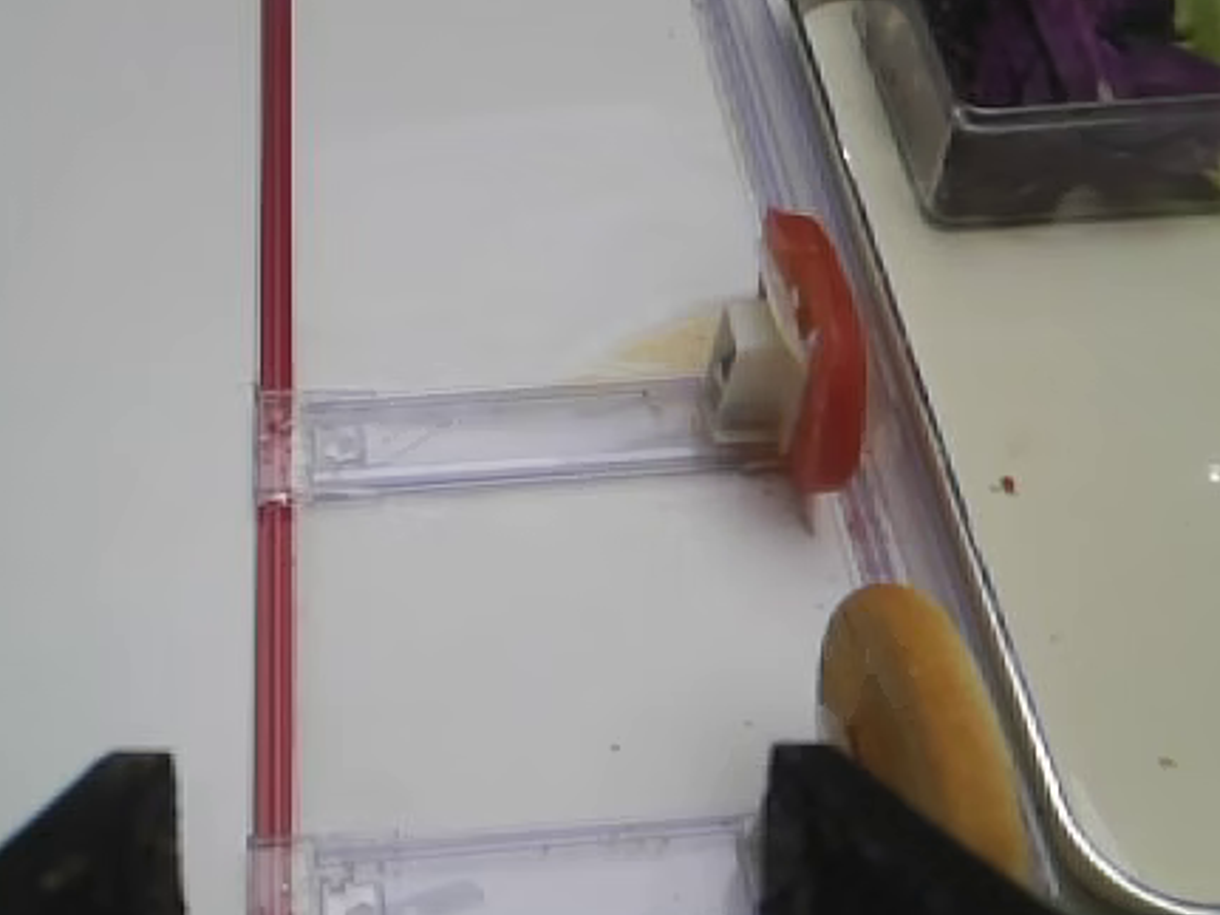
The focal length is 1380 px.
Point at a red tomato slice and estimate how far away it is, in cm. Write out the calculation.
Pixel: (830, 426)
Edges: (807, 215), (834, 489)
Size in pixels = sqrt((834 - 807)^2 + (489 - 215)^2) = 275 px
True size: about 7.6 cm
Distance = focal length * true size / size in pixels = 1380 * 7.6 / 275 = 38.1 cm
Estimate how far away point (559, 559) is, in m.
0.387
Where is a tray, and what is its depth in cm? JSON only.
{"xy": [1144, 389], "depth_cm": 41.6}
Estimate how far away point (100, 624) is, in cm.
37.8
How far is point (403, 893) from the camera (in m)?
0.335
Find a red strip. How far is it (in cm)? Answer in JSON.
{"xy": [275, 576], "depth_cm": 38.5}
